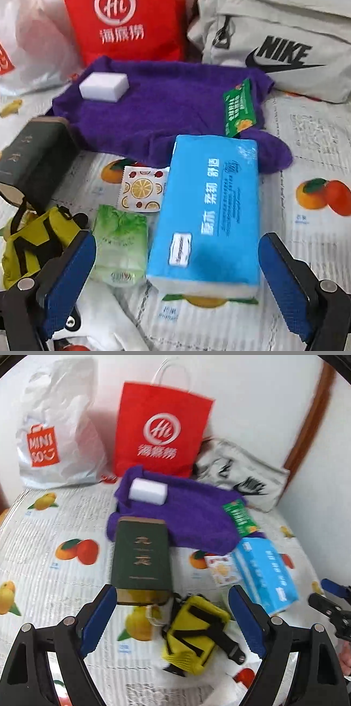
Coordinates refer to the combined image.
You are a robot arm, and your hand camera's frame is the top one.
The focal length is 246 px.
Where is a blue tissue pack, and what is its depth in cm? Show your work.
Pixel: (208, 214)
Endpoints: (158, 216), (260, 220)
Span in pixels = √((260 − 158)² + (220 − 216)²) = 102 px
True span ≈ 8.5 cm
Distance = focal length × true span ÷ span in pixels = 246 × 8.5 ÷ 102 = 20.5 cm
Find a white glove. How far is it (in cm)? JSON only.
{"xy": [117, 329], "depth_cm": 17.5}
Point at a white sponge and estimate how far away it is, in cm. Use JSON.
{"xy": [104, 86], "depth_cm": 40.2}
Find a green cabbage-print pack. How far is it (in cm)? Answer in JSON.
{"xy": [121, 245], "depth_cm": 21.7}
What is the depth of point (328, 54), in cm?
32.9
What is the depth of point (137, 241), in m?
0.227
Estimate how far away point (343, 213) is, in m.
0.240
